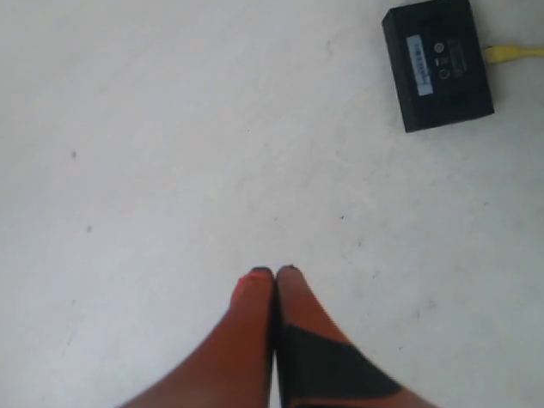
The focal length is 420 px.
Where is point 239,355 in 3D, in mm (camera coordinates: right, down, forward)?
(-6, 26, 75)

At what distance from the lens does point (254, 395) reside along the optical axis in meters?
0.06

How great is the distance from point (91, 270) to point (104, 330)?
43 millimetres

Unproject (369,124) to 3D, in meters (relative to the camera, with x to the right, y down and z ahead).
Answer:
(0.070, -0.057, 0.299)

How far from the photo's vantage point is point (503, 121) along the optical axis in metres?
0.30

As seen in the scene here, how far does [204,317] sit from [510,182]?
0.24 m

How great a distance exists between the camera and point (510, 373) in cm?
30.5

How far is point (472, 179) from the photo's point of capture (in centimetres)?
30.0

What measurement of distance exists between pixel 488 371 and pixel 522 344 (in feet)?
0.10

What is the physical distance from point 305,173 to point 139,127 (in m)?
0.12

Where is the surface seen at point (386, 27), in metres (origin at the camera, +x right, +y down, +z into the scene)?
(0.079, -0.121, 0.288)

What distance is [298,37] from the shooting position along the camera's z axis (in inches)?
11.73

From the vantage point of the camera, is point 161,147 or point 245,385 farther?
point 161,147

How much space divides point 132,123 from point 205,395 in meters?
0.27

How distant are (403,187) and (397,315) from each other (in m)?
0.09

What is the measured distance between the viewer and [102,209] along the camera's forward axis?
30.5 cm

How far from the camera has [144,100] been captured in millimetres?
301

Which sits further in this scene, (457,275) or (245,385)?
(457,275)

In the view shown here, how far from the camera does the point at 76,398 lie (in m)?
0.31

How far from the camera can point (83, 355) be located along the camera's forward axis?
0.31m
